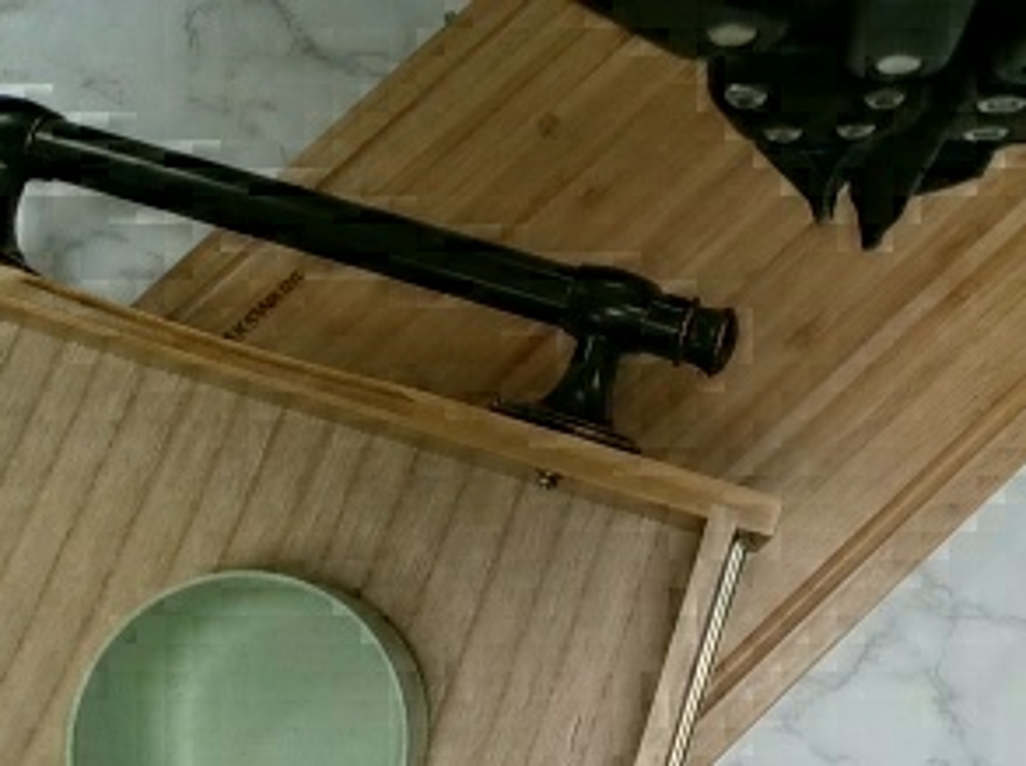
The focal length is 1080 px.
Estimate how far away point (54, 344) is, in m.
0.419
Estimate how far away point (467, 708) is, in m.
0.398
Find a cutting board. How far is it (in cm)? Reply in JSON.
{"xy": [541, 134], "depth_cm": 45.1}
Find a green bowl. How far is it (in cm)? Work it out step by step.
Location: (246, 718)
Opposite edges: (75, 704), (421, 704)
Apparent size = 421 - 75 = 346 px
True size ≈ 11.7 cm
Depth = focal length · true size / apparent size = 1080 · 11.7 / 346 = 36.5 cm
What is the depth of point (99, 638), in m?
0.406
